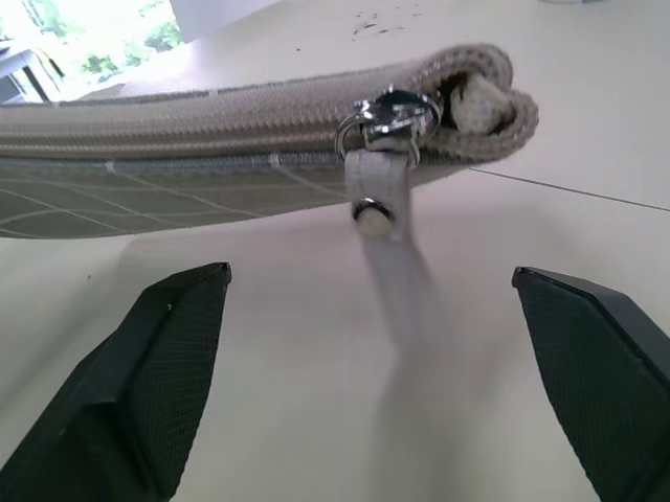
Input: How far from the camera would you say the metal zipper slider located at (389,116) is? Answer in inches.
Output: I'd say 3.2 inches.
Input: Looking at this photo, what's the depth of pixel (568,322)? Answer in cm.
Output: About 7.9 centimeters from the camera.
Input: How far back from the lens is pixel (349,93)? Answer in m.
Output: It's about 0.088 meters away.
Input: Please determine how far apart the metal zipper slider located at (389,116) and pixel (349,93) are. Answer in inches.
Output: ~0.5 inches
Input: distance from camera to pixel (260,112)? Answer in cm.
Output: It's about 9.4 centimeters away.
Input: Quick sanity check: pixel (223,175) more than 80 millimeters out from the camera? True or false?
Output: True
